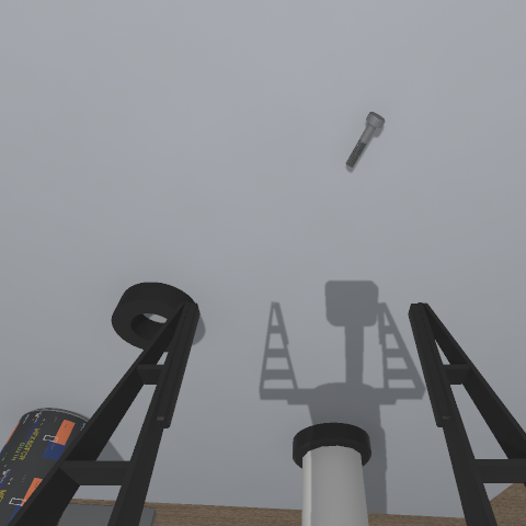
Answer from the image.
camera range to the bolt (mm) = 201
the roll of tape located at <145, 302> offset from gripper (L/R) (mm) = left by 112
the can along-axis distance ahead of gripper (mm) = 46
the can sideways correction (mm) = left by 257
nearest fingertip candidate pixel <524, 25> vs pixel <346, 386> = pixel <524, 25>
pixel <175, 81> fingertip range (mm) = 139
